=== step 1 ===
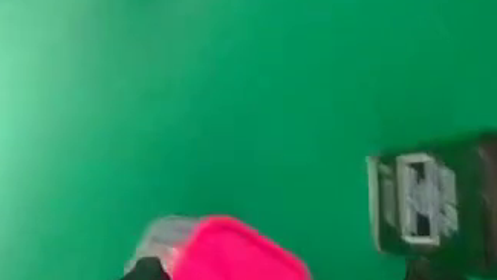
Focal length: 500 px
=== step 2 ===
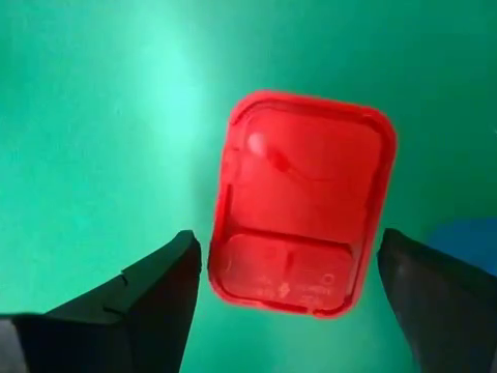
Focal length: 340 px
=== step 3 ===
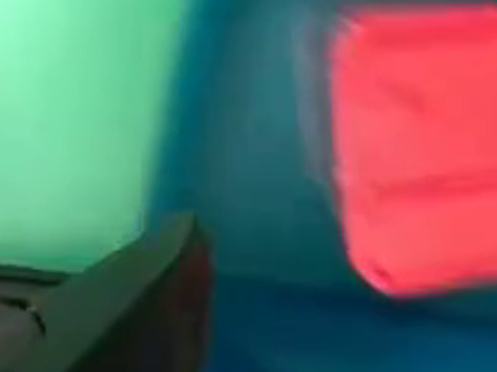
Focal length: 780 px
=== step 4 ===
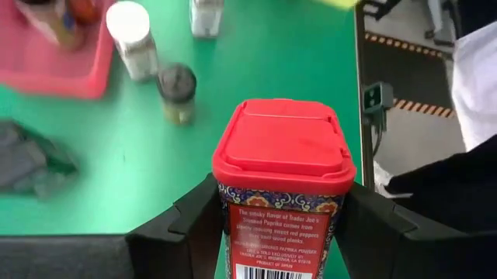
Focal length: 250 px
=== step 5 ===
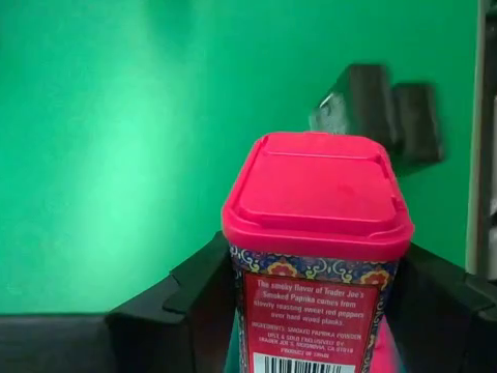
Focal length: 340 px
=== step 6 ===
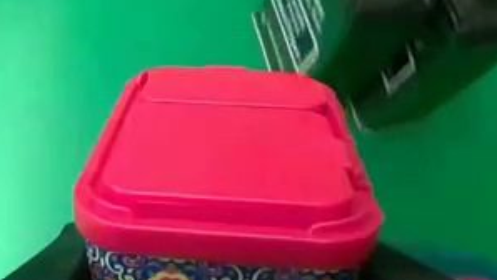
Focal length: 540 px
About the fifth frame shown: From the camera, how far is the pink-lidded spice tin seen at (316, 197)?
8.4 cm
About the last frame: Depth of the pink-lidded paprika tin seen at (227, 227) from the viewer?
7.9 cm
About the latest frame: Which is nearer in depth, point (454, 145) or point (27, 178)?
point (27, 178)
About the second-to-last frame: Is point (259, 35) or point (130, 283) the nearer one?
point (130, 283)
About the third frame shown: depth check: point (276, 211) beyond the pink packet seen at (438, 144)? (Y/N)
Y
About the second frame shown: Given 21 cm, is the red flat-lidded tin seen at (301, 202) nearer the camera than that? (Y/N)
Y
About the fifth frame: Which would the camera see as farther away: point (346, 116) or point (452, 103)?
point (452, 103)
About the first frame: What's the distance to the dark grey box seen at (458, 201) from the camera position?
22.4 cm
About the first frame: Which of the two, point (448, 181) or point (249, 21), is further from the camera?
point (249, 21)
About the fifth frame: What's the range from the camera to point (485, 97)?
32.7 cm
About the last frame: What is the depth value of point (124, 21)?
25.6 cm
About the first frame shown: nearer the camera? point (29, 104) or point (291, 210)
point (29, 104)
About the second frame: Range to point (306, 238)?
10.3 cm
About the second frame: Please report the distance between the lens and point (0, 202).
19.3 cm
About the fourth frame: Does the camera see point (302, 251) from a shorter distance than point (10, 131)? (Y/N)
Y
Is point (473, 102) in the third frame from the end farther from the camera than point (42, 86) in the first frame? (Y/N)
Y
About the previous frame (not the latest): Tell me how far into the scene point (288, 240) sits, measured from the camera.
7.7 cm
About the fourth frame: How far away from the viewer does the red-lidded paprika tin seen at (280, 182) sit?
7.7 cm
